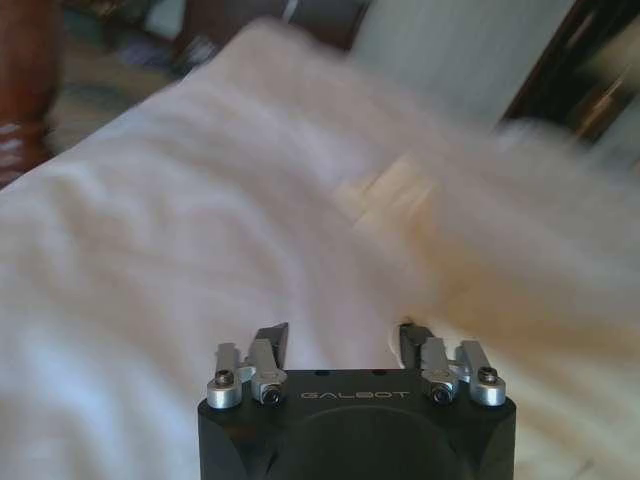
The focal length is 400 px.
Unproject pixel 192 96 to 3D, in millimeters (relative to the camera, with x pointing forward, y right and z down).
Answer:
(559, -186, -212)

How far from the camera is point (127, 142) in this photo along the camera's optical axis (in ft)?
1.242

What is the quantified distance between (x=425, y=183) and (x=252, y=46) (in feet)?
2.565

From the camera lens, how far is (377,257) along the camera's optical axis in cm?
39.3

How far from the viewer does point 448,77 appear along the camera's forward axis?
3.358m

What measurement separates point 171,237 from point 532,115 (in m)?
3.758

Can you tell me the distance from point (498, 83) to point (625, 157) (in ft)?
5.306

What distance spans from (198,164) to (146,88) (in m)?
2.223

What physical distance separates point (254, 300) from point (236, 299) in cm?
1.3

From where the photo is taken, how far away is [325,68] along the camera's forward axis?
1.186 metres

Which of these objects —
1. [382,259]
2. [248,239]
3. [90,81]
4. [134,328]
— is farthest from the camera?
[90,81]

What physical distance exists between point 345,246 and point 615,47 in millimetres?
2502

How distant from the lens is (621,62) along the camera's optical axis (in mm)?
2021

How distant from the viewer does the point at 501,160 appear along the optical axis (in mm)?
1074

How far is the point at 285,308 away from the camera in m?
0.278

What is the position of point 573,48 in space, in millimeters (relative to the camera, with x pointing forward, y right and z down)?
(3072, 1971, -1546)

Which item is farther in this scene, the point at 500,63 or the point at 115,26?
the point at 500,63

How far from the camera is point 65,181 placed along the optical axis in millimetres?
299

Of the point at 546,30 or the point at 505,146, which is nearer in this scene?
the point at 505,146

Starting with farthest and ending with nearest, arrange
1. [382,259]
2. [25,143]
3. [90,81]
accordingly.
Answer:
[90,81] > [25,143] > [382,259]

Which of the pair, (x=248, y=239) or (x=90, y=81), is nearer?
(x=248, y=239)

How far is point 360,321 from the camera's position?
30.4 cm

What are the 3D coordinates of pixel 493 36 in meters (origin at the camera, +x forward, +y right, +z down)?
(3.193, 1.395, -1.705)
